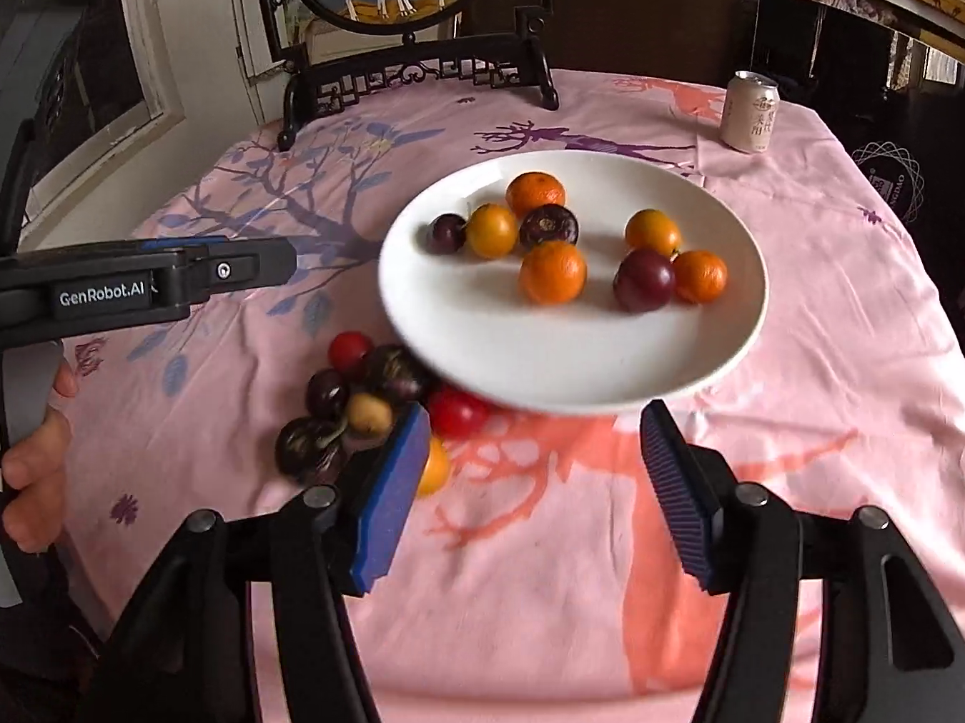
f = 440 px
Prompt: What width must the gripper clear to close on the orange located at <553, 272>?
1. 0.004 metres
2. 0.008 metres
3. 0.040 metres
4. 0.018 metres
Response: 3.

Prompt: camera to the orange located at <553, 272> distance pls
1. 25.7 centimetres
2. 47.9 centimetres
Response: 1.

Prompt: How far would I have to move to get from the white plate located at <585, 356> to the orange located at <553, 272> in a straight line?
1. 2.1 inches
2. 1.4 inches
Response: 1.

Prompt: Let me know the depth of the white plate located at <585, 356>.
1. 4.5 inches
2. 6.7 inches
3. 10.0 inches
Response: 3.

